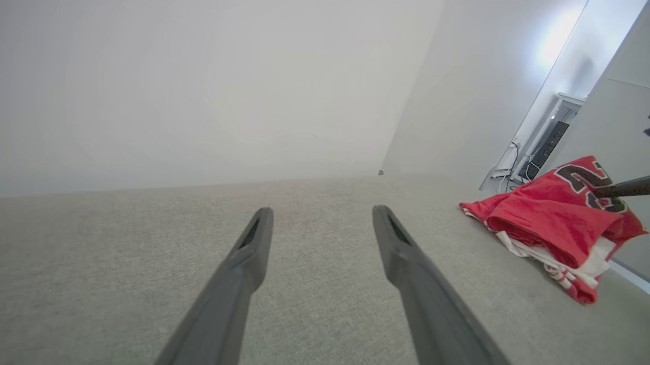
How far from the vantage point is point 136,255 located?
17.5 cm

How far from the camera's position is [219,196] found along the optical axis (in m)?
0.274

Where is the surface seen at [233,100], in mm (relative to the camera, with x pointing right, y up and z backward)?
(-156, 159, -415)

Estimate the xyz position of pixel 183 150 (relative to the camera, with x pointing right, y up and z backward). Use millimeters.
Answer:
(-236, 73, -407)

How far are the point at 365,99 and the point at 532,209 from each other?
0.396 metres

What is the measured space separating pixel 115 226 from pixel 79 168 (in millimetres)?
234

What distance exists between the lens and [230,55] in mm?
380

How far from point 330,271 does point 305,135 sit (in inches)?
14.93

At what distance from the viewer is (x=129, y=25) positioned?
297 millimetres

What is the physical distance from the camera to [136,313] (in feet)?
0.459

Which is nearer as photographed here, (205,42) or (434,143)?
(205,42)

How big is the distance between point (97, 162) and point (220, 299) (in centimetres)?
41.9

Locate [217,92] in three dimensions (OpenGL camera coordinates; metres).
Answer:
(-0.174, 0.166, -0.395)

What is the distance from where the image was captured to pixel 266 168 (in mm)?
516

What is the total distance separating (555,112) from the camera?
1.867 metres

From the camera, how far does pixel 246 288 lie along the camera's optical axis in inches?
2.89

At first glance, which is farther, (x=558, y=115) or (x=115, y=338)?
(x=558, y=115)

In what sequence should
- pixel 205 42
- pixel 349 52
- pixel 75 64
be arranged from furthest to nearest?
pixel 349 52 → pixel 205 42 → pixel 75 64

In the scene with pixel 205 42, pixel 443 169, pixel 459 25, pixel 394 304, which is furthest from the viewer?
pixel 443 169

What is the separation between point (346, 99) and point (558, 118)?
222.9 centimetres

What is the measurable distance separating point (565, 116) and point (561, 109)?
6.7cm

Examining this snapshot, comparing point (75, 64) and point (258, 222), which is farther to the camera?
point (75, 64)

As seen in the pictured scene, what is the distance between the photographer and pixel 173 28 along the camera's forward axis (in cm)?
32.5
